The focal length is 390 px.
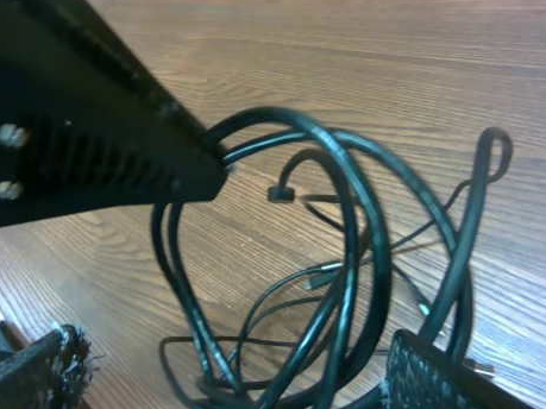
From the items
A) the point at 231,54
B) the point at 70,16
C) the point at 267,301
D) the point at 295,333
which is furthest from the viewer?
the point at 231,54

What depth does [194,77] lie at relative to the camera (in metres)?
0.642

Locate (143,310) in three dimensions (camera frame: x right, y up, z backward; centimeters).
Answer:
(-16.0, -13.2, -46.4)

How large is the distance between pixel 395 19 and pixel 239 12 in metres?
0.284

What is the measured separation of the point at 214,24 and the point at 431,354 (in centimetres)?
72.4

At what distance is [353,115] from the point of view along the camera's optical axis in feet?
1.585

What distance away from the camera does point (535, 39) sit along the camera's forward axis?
1.444 feet

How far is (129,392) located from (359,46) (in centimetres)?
52.2

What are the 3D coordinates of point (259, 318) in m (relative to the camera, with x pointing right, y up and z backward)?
(-0.014, -0.120, -0.407)

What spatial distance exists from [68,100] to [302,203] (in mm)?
374

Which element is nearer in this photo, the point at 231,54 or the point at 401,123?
the point at 401,123

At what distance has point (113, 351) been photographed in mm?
454

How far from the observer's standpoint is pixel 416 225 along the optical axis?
393 mm

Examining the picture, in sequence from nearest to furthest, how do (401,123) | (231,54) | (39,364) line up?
(39,364)
(401,123)
(231,54)

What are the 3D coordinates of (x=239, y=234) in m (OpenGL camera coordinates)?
(-0.041, -0.037, -0.465)

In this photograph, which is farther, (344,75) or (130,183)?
(344,75)

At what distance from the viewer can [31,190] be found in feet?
0.347

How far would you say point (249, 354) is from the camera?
0.393 m

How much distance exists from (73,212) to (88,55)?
0.047 m

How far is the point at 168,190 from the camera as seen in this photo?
0.124 m

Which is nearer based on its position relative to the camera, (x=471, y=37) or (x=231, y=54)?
(x=471, y=37)

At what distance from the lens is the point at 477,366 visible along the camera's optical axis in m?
0.322

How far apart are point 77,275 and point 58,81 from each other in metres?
0.522
